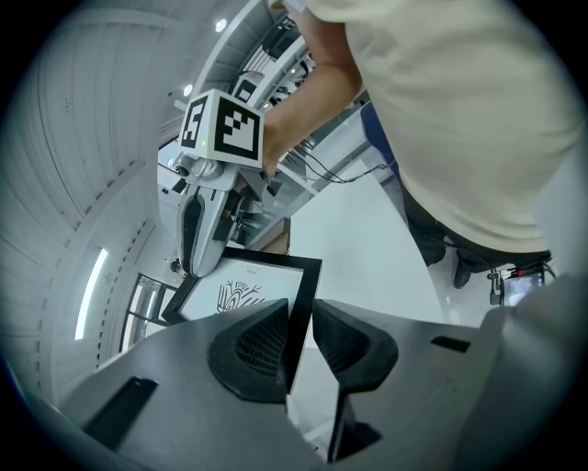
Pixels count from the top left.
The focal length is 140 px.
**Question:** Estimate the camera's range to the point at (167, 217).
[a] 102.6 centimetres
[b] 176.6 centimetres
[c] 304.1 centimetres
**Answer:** c

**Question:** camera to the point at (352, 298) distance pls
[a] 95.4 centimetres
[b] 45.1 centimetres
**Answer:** b

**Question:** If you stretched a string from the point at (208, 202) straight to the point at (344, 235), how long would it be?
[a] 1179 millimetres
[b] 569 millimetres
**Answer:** b

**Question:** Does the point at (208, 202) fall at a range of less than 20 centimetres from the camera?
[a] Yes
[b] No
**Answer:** a

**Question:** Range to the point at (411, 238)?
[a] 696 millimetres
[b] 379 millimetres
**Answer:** b

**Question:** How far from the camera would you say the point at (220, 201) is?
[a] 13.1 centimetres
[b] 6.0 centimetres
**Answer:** a

